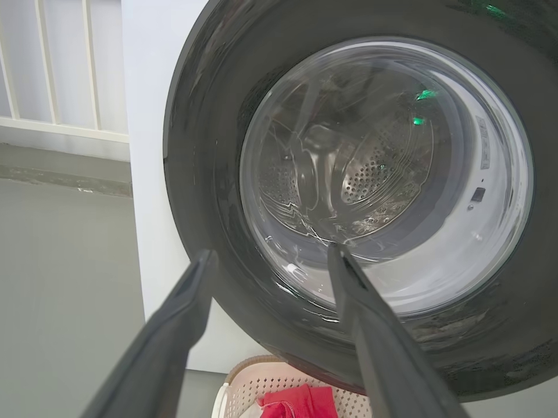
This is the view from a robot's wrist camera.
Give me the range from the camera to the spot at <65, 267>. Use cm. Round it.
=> 76 centimeters.
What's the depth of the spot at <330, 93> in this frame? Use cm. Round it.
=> Roughly 34 centimeters from the viewpoint.
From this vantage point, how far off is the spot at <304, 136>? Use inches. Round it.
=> Its depth is about 15 inches.
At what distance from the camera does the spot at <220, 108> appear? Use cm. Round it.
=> It's about 31 centimeters away.
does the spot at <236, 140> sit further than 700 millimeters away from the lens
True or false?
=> false
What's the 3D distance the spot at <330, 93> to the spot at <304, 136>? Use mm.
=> ~64 millimeters
